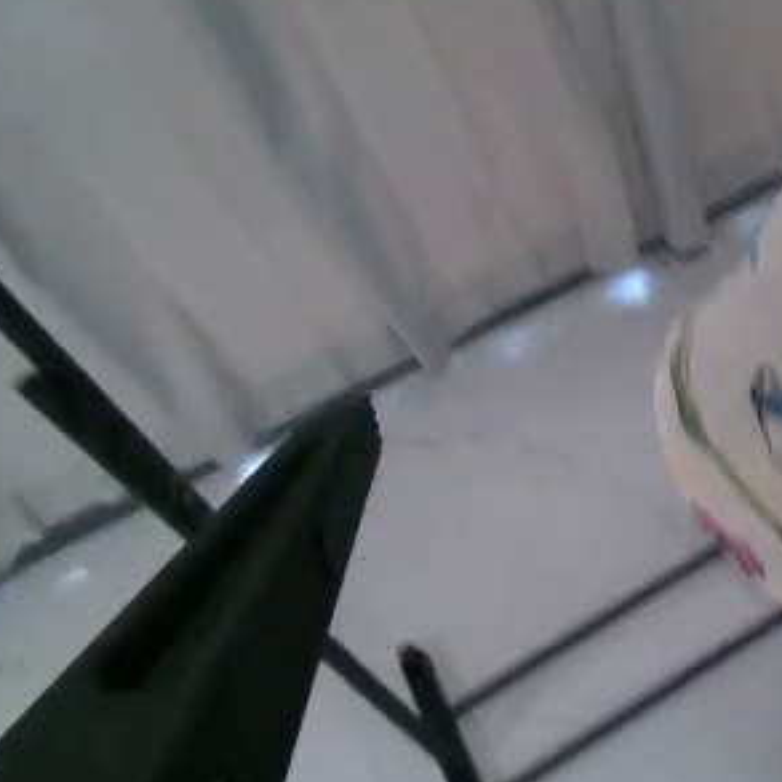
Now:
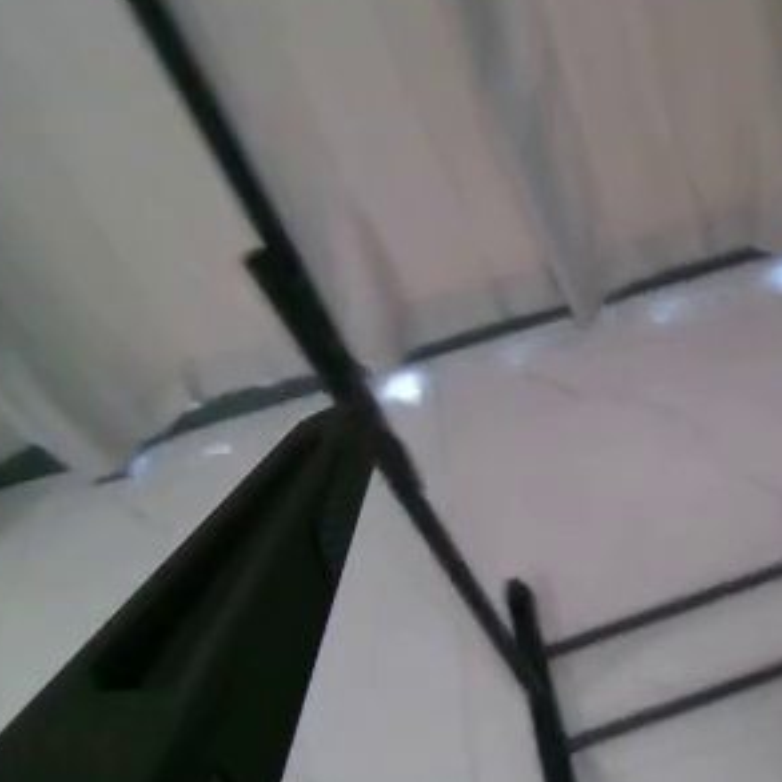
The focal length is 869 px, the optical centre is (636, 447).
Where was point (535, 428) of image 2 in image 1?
[402, 487]
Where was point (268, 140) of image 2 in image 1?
[58, 245]
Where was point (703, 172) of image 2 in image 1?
[522, 203]
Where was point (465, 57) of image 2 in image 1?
[254, 128]
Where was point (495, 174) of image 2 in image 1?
[311, 240]
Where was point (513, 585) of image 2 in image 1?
[406, 652]
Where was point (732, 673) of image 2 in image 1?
[639, 692]
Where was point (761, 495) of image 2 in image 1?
[637, 509]
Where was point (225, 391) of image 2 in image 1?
[67, 513]
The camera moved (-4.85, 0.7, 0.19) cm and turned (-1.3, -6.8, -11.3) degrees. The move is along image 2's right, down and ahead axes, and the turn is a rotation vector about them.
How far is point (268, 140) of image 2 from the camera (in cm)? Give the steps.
Match in image 1: (58, 245)
Lens distortion: too large to triangulate
Depth by eye ≈ 136.0 cm
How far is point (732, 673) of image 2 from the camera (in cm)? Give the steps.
Match in image 1: (639, 692)
Lens distortion: small
Without the rotation = (639, 692) rotated by (1.3, 6.8, 11.3) degrees = (695, 678)
Parallax in x = 695 - 732 = -37 px
Pixels from centre = 695 - 636 = 59 px
Depth = (focal length · move right - pixels from centre · move ahead) / parallax = (869 · (-4.85) - 59 · 0.19) / (-37) = (-4214.65 - 11.21) / (-37) = -4225.86 / (-37) = 114.2 cm
